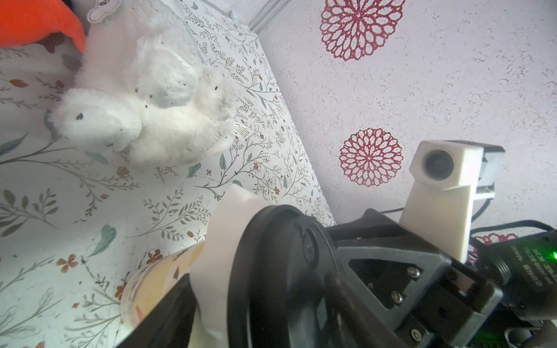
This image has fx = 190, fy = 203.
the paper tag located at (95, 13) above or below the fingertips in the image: Above.
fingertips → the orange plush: 25.2 centimetres.
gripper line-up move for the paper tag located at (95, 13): 15.1 centimetres to the left; 12.9 centimetres up.
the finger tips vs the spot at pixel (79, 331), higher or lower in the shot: Higher.
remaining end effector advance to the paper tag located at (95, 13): 15.4 centimetres.
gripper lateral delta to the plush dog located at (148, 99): 8.5 centimetres to the left.
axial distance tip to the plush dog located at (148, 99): 8.7 centimetres.
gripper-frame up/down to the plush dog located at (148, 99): 6.8 centimetres up.
